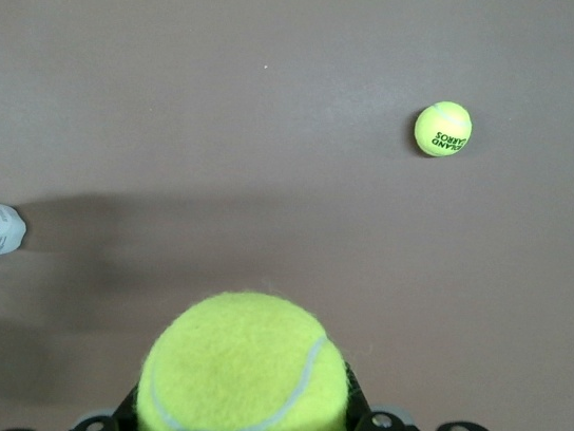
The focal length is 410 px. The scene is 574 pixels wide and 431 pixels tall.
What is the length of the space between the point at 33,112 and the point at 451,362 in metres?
0.714

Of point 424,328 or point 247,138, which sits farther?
point 424,328

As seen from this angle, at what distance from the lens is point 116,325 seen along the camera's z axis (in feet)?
2.022

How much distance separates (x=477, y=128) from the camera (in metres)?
0.564

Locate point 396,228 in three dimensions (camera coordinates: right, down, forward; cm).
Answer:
(15.6, 1.9, 58.7)

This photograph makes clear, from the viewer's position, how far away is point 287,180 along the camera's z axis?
57.8 centimetres

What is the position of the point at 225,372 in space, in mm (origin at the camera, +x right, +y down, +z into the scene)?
(-17, 42, 108)

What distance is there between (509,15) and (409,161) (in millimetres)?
220

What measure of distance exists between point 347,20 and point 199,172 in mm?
283

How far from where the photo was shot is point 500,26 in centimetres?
54.3

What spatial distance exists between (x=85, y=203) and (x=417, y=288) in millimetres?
501

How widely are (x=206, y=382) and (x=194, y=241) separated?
0.501 metres

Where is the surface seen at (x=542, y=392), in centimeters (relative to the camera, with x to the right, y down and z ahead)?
(39.4, 27.3, 62.4)

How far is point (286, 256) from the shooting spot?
595mm

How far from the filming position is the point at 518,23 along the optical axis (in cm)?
54.2

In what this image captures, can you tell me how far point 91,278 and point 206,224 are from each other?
0.198 meters

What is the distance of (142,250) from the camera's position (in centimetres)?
59.7

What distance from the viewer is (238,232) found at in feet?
1.939

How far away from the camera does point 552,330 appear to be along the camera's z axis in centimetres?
60.8

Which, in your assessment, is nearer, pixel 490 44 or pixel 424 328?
pixel 490 44
